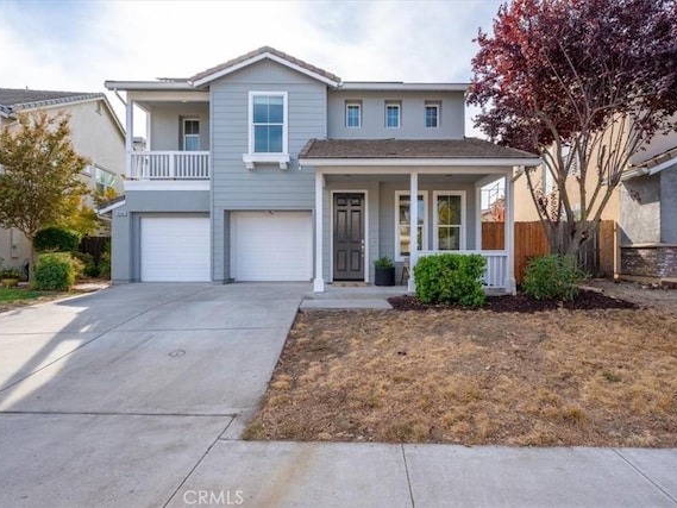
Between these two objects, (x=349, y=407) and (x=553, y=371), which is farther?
(x=553, y=371)

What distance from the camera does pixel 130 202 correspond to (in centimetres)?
1219

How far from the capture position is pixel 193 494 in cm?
270

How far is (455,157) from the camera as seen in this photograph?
30.0 feet

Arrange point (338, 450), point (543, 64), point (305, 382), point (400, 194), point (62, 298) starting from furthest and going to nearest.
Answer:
1. point (400, 194)
2. point (62, 298)
3. point (543, 64)
4. point (305, 382)
5. point (338, 450)

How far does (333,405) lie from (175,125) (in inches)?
462

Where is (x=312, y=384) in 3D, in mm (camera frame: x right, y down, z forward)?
(-286, 1447, 4555)

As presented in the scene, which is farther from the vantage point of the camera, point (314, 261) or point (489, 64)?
point (314, 261)

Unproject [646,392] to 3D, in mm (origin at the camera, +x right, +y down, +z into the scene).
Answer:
(3159, 1413, 4141)

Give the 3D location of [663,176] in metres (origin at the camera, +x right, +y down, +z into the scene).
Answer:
(9.49, -2.26, 11.79)

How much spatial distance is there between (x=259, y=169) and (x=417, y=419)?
31.2ft

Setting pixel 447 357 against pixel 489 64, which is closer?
pixel 447 357

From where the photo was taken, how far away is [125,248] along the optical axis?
12.2 meters

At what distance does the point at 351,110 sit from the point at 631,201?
943 cm

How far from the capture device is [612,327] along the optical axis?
661 centimetres

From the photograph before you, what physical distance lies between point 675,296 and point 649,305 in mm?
2012

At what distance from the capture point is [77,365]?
5.32 m

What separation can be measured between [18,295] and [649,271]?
17264mm

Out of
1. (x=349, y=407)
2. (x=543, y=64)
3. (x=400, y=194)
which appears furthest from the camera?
(x=400, y=194)

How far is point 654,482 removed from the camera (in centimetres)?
275

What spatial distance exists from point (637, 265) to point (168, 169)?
14.6 meters

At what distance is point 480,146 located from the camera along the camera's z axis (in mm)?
10336

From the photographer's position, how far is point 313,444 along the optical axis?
3.31m
